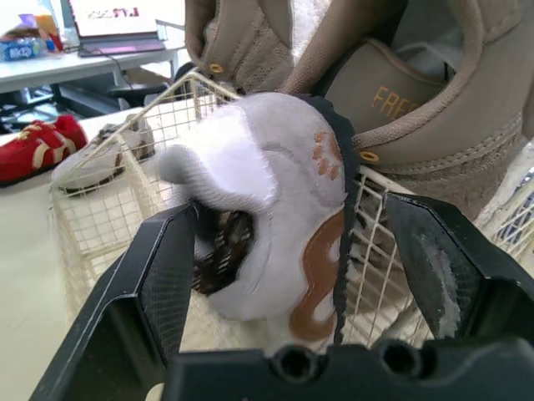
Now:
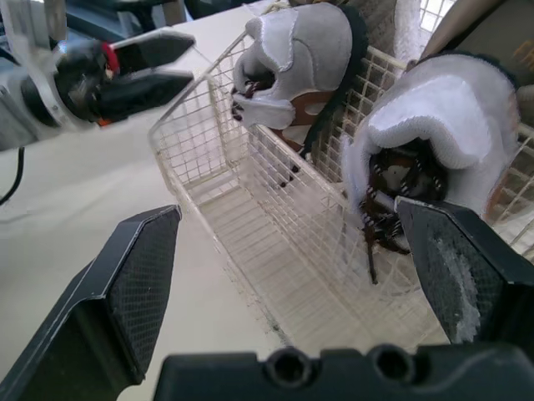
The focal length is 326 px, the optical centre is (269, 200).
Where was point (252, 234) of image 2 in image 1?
hidden
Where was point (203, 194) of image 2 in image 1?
hidden
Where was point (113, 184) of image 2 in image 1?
[28, 245]
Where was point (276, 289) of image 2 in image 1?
hidden
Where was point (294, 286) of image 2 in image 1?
hidden
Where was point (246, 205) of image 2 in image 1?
hidden
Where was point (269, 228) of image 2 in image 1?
hidden
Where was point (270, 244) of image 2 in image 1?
hidden
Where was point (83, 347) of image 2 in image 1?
on the gripper
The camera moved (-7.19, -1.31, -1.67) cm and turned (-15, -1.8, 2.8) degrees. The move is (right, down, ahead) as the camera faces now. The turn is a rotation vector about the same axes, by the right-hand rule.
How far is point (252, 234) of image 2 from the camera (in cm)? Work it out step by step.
Same point in image 1: hidden, so can't triangulate
Depth by eye ≈ 33.7 cm
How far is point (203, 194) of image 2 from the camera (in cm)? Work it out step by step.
Same point in image 1: hidden, so can't triangulate
Depth by eye ≈ 37.5 cm
